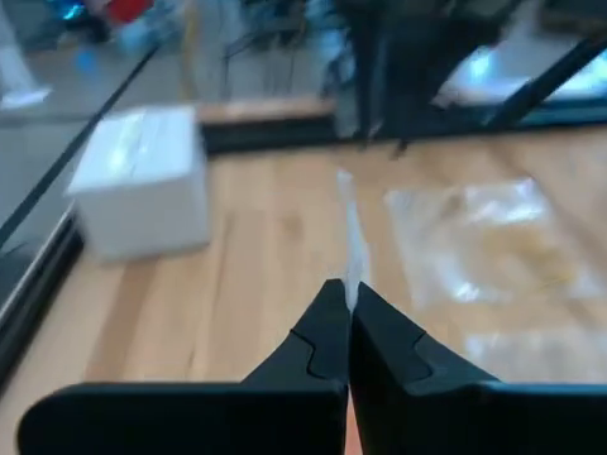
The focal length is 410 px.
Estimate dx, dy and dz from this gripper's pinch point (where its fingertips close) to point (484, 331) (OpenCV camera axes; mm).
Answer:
(125, 58, 194)

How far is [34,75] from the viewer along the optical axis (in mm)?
3140

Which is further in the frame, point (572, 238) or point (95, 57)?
point (95, 57)

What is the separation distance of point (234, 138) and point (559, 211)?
385 mm

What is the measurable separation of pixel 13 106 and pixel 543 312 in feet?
10.609

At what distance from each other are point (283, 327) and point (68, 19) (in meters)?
4.025

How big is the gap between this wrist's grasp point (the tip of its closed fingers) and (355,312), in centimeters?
2.5

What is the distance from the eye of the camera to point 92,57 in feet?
11.317

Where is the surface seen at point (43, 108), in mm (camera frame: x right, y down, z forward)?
(-1655, -761, 2616)

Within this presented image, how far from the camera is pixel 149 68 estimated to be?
3157mm

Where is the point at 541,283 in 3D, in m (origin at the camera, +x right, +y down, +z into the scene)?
(0.199, 0.047, 0.337)

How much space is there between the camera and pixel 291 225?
1.359ft

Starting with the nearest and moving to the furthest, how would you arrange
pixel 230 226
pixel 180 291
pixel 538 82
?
pixel 180 291
pixel 230 226
pixel 538 82

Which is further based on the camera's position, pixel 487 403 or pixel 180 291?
pixel 180 291

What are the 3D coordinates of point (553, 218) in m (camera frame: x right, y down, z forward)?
(0.249, -0.009, 0.403)

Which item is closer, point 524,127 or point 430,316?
point 430,316

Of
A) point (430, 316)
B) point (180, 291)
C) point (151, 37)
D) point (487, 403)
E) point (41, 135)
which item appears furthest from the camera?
point (151, 37)

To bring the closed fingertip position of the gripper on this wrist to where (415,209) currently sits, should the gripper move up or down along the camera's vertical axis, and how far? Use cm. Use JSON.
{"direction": "up", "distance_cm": 3.9}

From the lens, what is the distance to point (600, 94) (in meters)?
0.582

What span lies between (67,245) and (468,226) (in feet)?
1.260

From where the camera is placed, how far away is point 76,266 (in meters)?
0.385

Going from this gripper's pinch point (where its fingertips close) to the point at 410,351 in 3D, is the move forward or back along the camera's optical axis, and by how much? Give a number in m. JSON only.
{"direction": "back", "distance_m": 0.042}

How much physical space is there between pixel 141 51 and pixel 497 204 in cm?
362.5

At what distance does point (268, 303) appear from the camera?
1.103 feet

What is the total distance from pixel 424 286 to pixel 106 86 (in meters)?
3.122

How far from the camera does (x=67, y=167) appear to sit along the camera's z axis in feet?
6.561

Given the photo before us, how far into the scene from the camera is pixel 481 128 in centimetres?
53.5
